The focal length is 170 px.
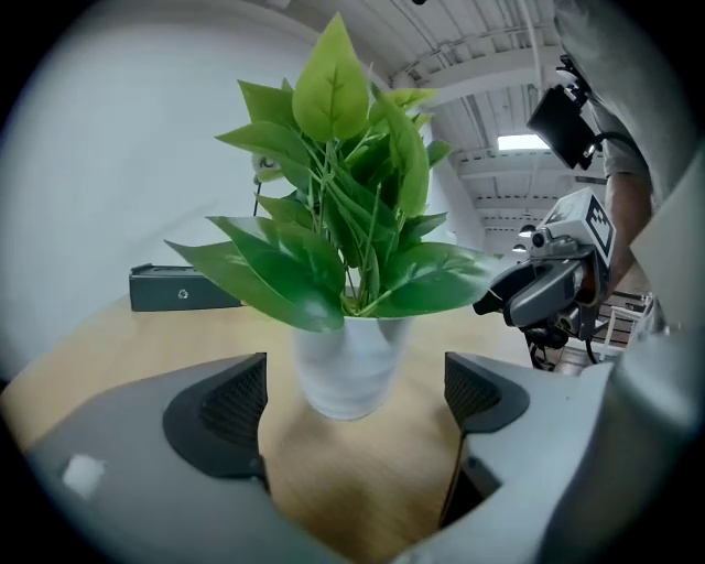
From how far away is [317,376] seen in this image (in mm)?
107

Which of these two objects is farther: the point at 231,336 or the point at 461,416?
the point at 231,336

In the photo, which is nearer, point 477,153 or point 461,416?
point 461,416

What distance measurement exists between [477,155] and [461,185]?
0.604 meters

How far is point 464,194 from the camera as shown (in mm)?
2577

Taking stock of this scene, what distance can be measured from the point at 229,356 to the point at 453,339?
1.125 feet

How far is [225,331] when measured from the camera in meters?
0.211

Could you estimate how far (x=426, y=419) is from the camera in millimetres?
110

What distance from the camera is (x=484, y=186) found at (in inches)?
105.64

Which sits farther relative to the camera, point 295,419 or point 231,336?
point 231,336

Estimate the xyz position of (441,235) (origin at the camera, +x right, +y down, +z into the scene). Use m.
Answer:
(0.875, -0.460, 1.539)

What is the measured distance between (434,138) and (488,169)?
138.0 cm

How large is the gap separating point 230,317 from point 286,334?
0.122 meters

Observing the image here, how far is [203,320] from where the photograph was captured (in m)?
0.223

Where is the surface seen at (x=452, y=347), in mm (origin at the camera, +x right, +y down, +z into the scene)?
(158, 109, 236)

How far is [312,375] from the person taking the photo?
108 millimetres

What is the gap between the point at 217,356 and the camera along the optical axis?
0.151 m
